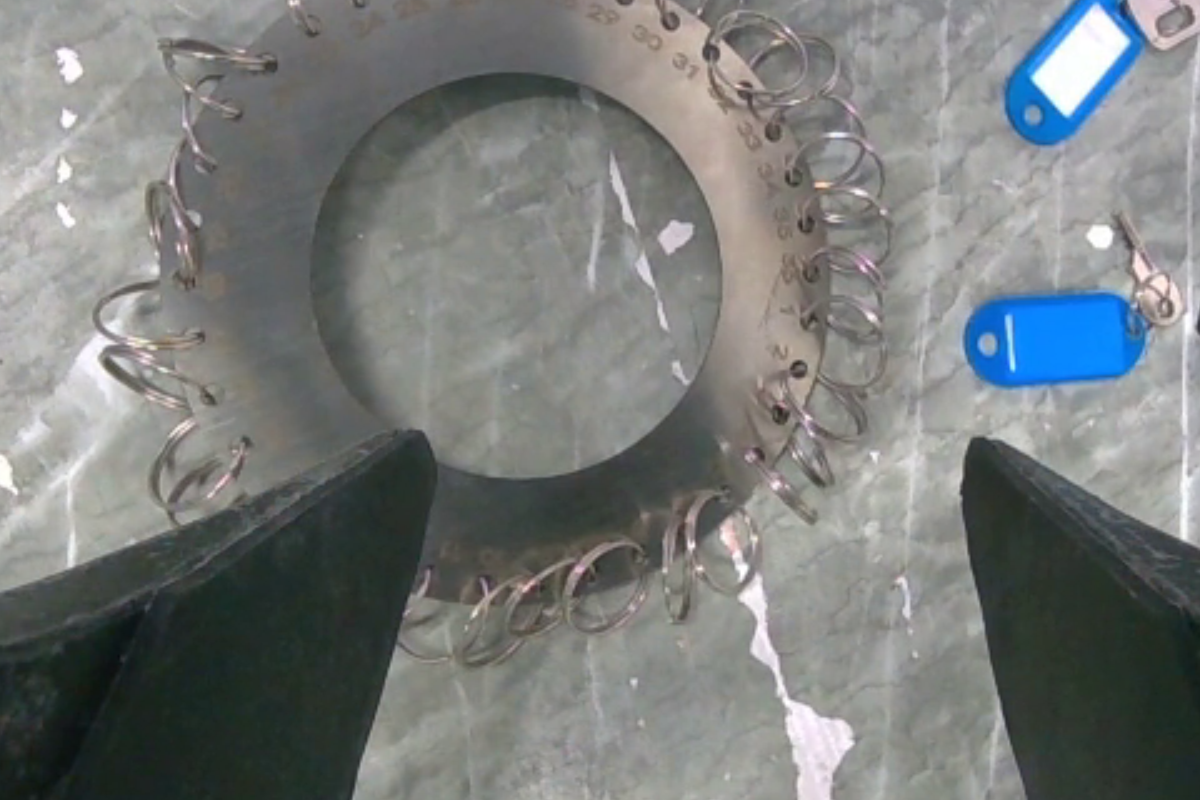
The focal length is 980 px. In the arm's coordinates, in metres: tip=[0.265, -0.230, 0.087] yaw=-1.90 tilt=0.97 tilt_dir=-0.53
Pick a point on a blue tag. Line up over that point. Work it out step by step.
Blue tag: pixel (1053, 336)
Spot straight below the gripper: (654, 449)
Offset right in the image: about 0.101 m
Offset up in the image: about 0.027 m
Image right, in the arm's axes = (cos(yaw), sin(yaw)) = (cos(-1.90), sin(-1.90)) = (-0.323, -0.946)
Image up, in the arm's axes = (-sin(yaw), cos(yaw)) = (0.946, -0.323)
Move = offset right * image right + offset up * image up = 0.101 * (-0.323, -0.946) + 0.027 * (0.946, -0.323) = (-0.007, -0.104) m
New position = tip + move = (0.265, -0.230) + (-0.007, -0.104) = (0.258, -0.334) m
Distance to move = sqrt((-0.007)^2 + (-0.104)^2) = 0.104 m
Already lined up (within 0.02 m)? 0.104 >= 0.02, so no
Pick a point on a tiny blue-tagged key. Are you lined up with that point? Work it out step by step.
Tiny blue-tagged key: pixel (1093, 46)
Spot straight below the gripper: (654, 449)
Offset right in the image: about 0.114 m
Offset up in the image: about 0.102 m
Image right, in the arm's axes = (cos(yaw), sin(yaw)) = (cos(-1.90), sin(-1.90)) = (-0.323, -0.946)
Image up, in the arm's axes = (-sin(yaw), cos(yaw)) = (0.946, -0.323)
Move = offset right * image right + offset up * image up = 0.114 * (-0.323, -0.946) + 0.102 * (0.946, -0.323) = (0.060, -0.141) m
New position = tip + move = (0.265, -0.230) + (0.060, -0.141) = (0.325, -0.371) m
Distance to move = sqrt(0.060^2 + (-0.141)^2) = 0.153 m
Lined up (within 0.02 m)? 0.153 >= 0.02, so no
